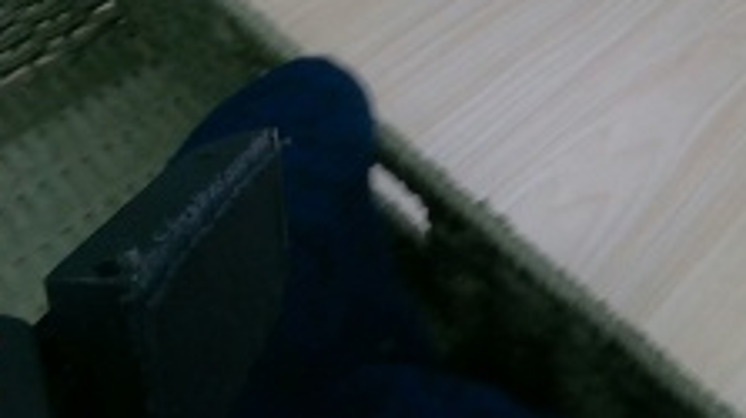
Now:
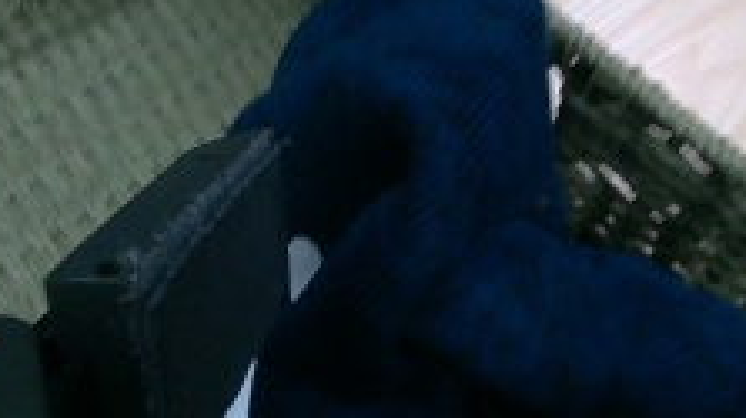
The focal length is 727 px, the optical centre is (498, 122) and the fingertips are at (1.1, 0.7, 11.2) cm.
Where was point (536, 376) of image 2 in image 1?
out of view
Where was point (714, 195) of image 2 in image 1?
[562, 324]
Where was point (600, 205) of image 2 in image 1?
[481, 318]
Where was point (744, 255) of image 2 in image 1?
[597, 376]
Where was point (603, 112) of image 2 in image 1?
[461, 240]
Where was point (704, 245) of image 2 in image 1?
[566, 362]
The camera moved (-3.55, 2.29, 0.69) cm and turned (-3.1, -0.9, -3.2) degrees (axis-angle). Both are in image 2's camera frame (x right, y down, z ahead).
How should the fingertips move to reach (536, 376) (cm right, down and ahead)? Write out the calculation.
Same point in image 1: out of view, so can't triangulate
Estimated depth ≈ 13.1 cm
Right of the camera = (x - centre x) · depth / focal length = (536 - 498) · 13.1 / 727 = 0.7 cm
Down from the camera = (y - centre y) · depth / focal length = (376 - 122) · 13.1 / 727 = 4.6 cm
From the fingertips = (right, down, depth) - fingertips = (0.7, 4.6, 13.1) - (1.1, 0.7, 11.2) = (-0.4, 3.9, 1.9) cm
Would the fingertips close on that exact spot? no
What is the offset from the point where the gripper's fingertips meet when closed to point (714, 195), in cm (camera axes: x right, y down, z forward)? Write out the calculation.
Same point in image 1: (562, 324)
Lens distortion: small
Corrected for the turn = (562, 324) rotated by (3.1, 0.9, 3.2) degrees = (562, 286)
Shift in x = 562 - 714 = -152 px
Pixels from centre = 562 - 498 = 64 px
Depth = (focal length · move right - pixels from centre · move ahead) / shift = (727 · (-3.55) - 64 · 0.69) / (-152) = (-2580.85 - 44.16) / (-152) = -2625.01 / (-152) = 17.3 cm
Right of the camera = (x - centre x) · depth / focal length = (714 - 498) · 17.3 / 727 = 5.1 cm
Down from the camera = (y - centre y) · depth / focal length = (195 - 122) · 17.3 / 727 = 1.7 cm
From the fingertips = (right, down, depth) - fingertips = (5.1, 1.7, 17.3) - (1.1, 0.7, 11.2) = (4.0, 1.0, 6.1) cm
Would the fingertips close on that exact spot? no
